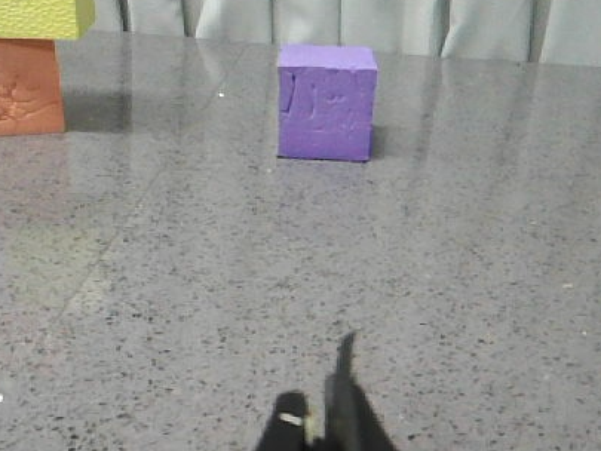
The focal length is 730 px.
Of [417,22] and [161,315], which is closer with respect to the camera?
[161,315]

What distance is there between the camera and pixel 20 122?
464 mm

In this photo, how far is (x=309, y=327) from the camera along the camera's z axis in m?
0.288

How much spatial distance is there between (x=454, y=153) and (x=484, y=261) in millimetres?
152

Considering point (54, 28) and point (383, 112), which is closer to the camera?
point (54, 28)

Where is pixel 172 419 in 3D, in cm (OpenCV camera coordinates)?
(-4.1, 6.3, 23.6)

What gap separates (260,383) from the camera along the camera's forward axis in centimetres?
25.5

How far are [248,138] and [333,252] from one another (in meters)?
0.167

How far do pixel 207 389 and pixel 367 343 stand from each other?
66mm

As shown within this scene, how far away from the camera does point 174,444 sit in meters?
0.226

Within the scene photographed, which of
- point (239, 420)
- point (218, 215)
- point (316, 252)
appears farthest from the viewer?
point (218, 215)

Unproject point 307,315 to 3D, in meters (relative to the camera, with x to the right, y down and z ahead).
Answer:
(0.003, 0.037, 0.296)

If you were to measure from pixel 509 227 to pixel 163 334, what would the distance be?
0.196 meters

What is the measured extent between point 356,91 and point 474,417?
0.805ft

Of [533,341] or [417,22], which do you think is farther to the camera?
[417,22]

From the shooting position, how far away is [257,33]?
0.758 metres

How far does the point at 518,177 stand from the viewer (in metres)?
0.450

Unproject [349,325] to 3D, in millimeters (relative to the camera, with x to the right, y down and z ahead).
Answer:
(20, 40, 290)

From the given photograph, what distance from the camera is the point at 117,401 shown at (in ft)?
0.797

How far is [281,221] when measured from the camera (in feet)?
1.234

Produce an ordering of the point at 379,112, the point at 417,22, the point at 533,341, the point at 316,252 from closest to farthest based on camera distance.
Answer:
the point at 533,341, the point at 316,252, the point at 379,112, the point at 417,22

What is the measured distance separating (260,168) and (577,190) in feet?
0.621

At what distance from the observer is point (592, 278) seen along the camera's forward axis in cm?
33.6
